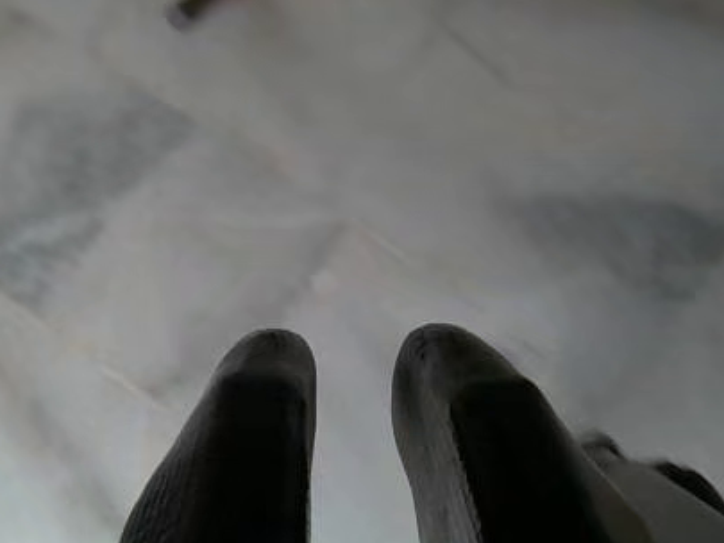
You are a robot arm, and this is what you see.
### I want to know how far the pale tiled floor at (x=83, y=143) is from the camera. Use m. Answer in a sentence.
I'd say 0.741 meters.

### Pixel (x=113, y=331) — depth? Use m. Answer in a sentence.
The camera is 0.697 meters from pixel (x=113, y=331).

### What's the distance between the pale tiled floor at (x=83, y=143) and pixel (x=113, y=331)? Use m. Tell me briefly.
Best guess: 0.201 meters.

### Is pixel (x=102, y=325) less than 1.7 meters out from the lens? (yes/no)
yes

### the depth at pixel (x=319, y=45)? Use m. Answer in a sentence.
I'd say 0.727 meters.

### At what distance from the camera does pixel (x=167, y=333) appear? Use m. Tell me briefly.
Around 0.690 meters.

